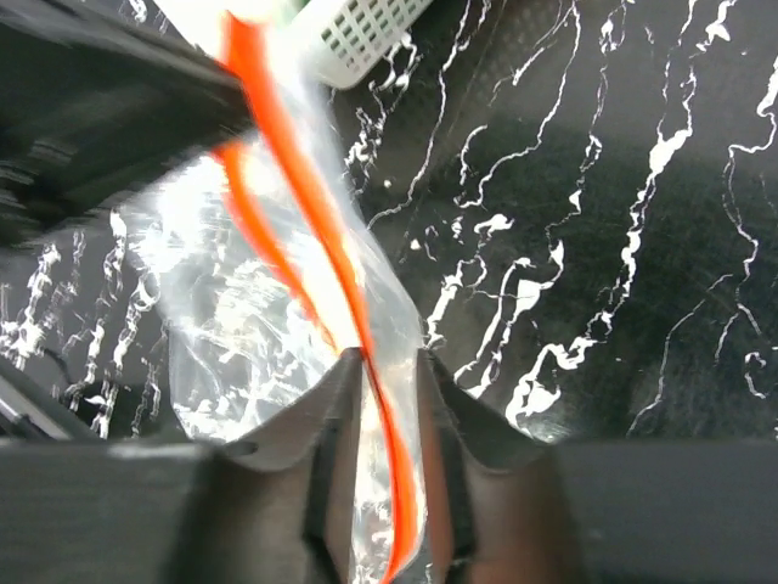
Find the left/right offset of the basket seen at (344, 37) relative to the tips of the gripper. left: 26 millimeters
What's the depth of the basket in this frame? 277 millimeters
